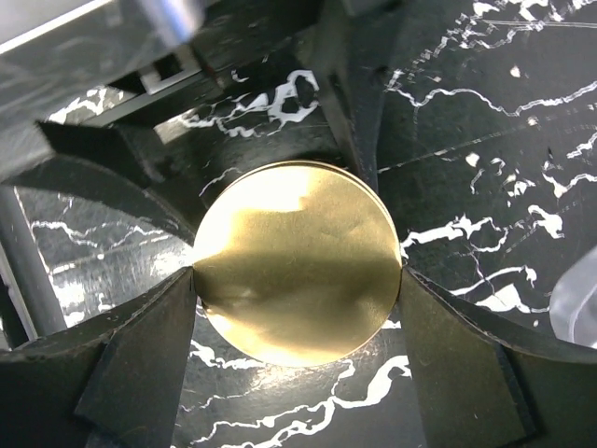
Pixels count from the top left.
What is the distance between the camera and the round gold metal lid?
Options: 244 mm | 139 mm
139 mm
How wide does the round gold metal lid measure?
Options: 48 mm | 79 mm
79 mm
